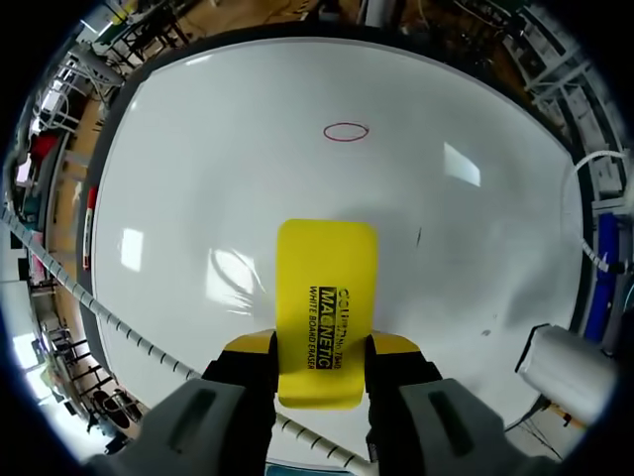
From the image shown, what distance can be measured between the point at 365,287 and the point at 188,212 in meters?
0.177

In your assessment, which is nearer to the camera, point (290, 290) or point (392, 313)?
point (290, 290)

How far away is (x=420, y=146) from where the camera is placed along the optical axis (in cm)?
16.5

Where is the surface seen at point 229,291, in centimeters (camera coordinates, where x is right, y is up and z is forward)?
(-8.3, -4.3, 17.0)

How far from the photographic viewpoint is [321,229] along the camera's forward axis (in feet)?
0.313

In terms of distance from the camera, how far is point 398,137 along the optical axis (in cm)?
16.6

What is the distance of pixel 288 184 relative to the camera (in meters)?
0.170

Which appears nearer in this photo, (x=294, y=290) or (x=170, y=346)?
(x=294, y=290)

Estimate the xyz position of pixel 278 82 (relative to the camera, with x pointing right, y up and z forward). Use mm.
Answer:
(-46, 171, 172)

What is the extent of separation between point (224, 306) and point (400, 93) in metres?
0.275

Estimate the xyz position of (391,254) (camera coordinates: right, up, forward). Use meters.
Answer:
(0.058, -0.010, 0.166)

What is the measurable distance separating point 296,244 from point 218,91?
0.224m

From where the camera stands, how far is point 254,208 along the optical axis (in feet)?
0.559

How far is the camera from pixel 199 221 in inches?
6.78

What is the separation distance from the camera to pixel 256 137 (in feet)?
0.563

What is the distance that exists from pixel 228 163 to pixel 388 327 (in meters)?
0.209

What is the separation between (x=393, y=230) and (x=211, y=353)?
0.696 feet

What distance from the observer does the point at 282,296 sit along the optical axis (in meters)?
0.091

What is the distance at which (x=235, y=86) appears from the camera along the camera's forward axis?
0.570ft

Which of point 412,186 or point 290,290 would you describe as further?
point 412,186

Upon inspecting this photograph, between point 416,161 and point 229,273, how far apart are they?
0.196m
